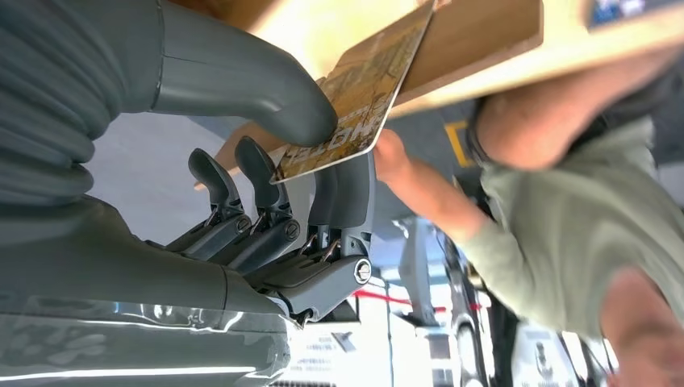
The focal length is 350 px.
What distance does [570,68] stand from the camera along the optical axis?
0.454 meters

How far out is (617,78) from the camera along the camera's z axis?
457 millimetres

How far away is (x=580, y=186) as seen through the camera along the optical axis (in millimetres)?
712

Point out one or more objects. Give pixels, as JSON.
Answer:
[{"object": "tan printed card", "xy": [362, 89]}]
